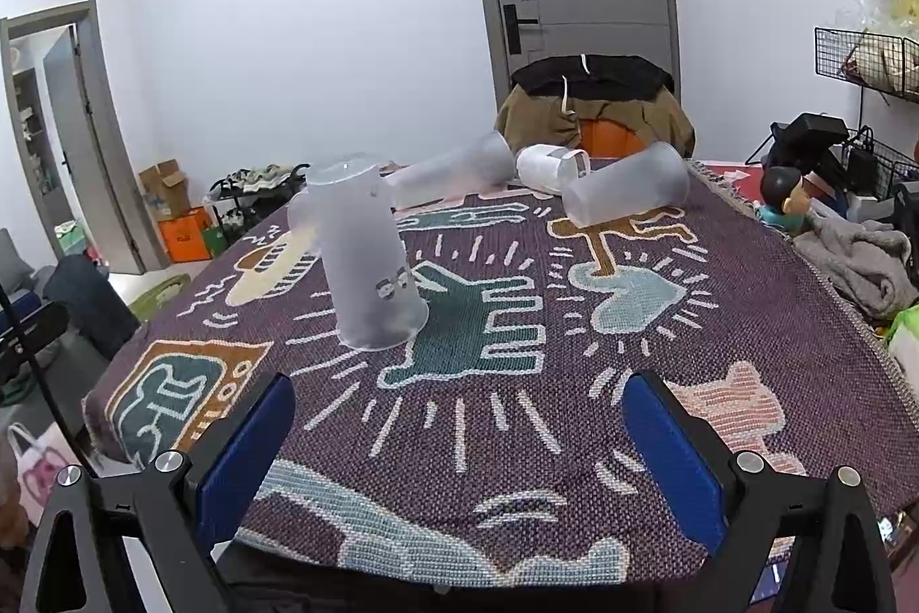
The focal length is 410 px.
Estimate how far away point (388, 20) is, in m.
1.670
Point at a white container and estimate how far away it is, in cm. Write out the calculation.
Pixel: (551, 168)
Edge pixels: (548, 194), (556, 146)
Size in the image = sqrt((556 - 548)^2 + (194 - 146)^2) = 49 px
True size: about 6.9 cm
Depth = focal length * true size / size in the image = 410 * 6.9 / 49 = 57.7 cm
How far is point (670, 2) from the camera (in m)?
1.410
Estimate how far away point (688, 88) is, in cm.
151.2
